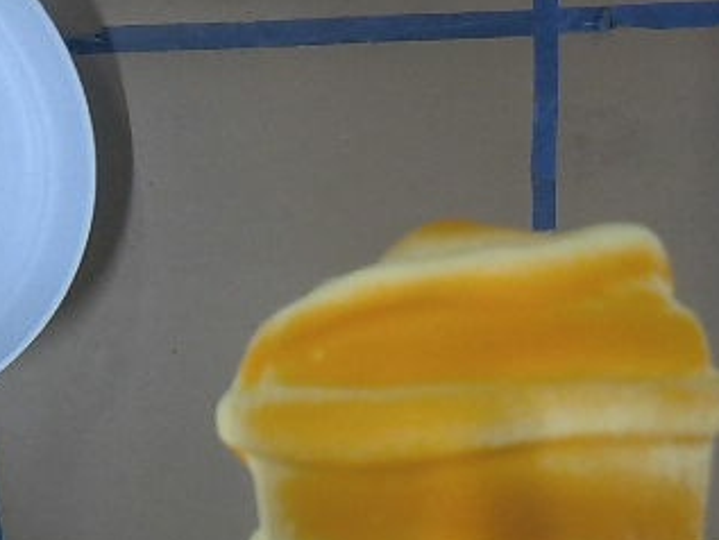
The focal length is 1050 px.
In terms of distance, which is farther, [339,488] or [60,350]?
[60,350]

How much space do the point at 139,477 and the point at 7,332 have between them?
8.5 cm

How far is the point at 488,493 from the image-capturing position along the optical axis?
0.116m

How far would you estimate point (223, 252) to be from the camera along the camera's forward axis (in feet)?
1.449

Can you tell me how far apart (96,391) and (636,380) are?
1.196ft

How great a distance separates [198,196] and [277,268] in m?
0.044

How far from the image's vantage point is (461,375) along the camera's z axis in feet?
0.388

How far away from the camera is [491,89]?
43.2 centimetres

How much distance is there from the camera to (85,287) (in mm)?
444

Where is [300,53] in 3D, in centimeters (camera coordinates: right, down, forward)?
(-2.3, -8.6, 42.8)

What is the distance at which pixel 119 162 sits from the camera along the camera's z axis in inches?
17.09

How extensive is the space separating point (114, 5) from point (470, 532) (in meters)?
0.351

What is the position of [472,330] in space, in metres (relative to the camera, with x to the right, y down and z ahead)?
(0.013, 0.007, 0.121)

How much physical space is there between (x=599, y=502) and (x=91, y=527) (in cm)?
38.6

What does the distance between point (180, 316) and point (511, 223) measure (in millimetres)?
145

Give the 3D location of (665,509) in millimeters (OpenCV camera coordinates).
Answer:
(36, 28, 121)

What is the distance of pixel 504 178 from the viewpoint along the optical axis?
17.25 inches

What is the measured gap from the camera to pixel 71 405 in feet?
1.488

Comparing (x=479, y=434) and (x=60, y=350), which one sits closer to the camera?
(x=479, y=434)

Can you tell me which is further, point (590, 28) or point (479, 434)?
point (590, 28)

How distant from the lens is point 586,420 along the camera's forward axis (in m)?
0.118
